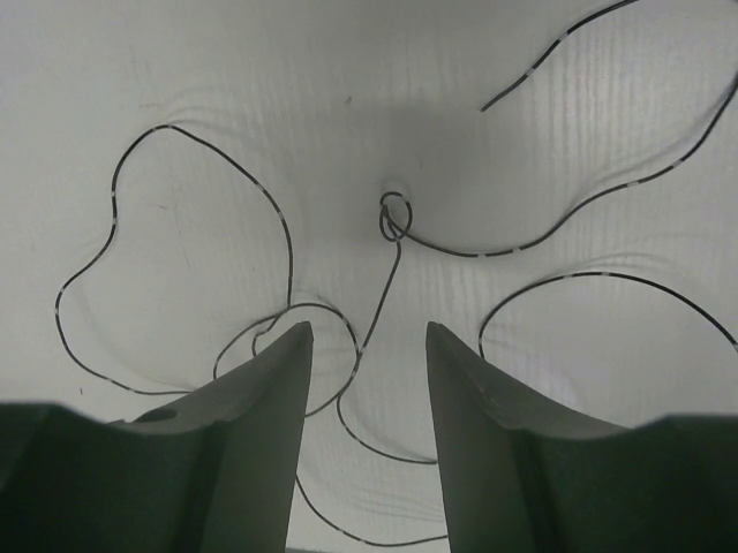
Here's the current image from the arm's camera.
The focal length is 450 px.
The spot at pixel (x=536, y=493) is how far from the spot at pixel (x=106, y=387)?
Options: 23 in | 11 in
11 in
Say the depth of the spot at pixel (x=667, y=309).
Options: 7 in | 13 in | 23 in | 4 in
7 in
depth check: the spot at pixel (x=42, y=254) beyond the spot at pixel (x=536, y=493)?
Options: No | Yes
Yes
Between the spot at pixel (x=657, y=126) and the spot at pixel (x=106, y=387), which is further from where the shot was taken?
Options: the spot at pixel (x=657, y=126) | the spot at pixel (x=106, y=387)
the spot at pixel (x=106, y=387)
How far back from the lens is the spot at pixel (x=421, y=152)?
Options: 14 in | 3 in | 30 in | 7 in
7 in
